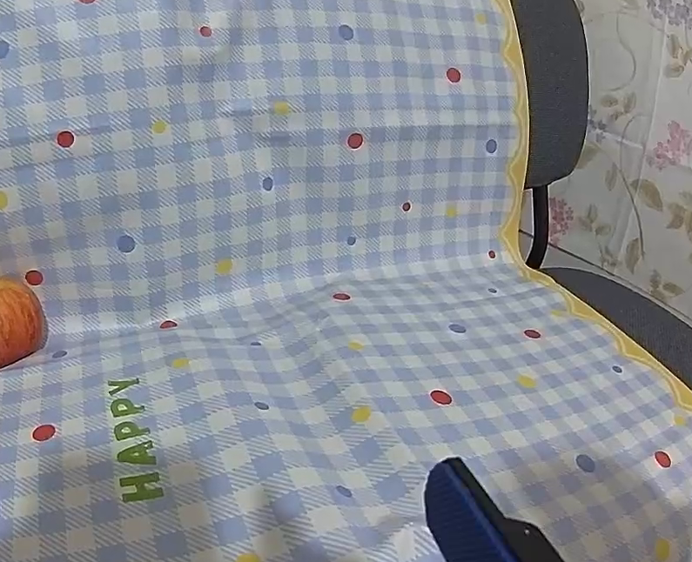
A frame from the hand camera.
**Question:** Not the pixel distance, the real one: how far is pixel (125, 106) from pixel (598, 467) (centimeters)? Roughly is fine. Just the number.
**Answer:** 41

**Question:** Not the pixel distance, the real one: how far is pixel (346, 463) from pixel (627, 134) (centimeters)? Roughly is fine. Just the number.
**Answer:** 59

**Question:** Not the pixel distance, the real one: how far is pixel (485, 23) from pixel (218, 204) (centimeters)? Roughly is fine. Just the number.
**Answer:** 33

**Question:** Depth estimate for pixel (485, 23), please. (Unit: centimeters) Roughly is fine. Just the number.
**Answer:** 50

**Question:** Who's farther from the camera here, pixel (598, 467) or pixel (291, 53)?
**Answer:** pixel (291, 53)

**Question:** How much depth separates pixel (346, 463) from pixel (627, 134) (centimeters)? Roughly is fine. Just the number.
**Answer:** 34

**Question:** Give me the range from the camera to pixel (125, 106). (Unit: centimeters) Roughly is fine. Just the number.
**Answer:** 36

